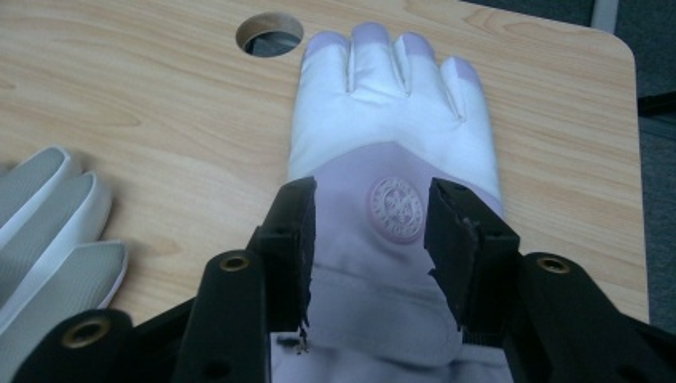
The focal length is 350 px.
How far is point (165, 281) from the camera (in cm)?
17.0
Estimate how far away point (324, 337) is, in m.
0.121
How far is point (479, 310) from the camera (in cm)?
7.6
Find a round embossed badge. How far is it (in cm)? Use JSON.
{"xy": [397, 214], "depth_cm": 14.6}
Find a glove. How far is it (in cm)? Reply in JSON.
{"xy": [62, 272], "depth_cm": 15.3}
